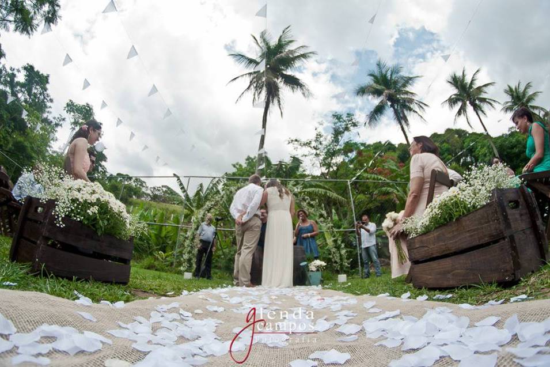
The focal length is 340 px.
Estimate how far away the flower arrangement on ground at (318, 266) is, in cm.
689.8
